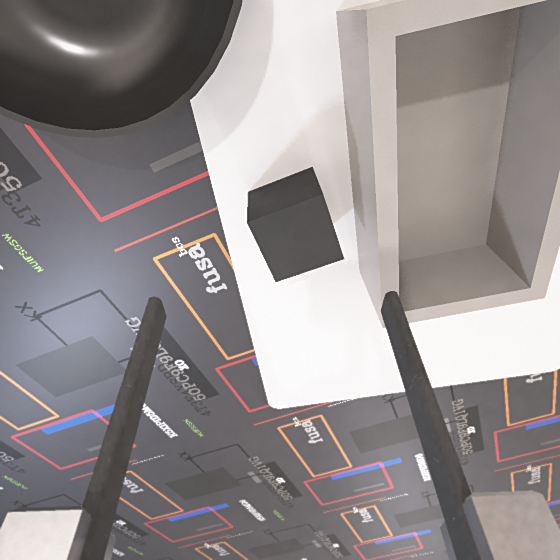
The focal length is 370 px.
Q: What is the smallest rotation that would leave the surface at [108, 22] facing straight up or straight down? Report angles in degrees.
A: 0
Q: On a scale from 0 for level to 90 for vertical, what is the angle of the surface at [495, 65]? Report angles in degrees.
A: 0
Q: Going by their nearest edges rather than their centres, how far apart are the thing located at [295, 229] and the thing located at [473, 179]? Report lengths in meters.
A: 0.014
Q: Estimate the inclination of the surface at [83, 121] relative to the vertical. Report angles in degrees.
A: 19
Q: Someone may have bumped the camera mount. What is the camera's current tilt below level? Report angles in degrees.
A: 54
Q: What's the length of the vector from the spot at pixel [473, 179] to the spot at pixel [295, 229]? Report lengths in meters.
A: 0.103
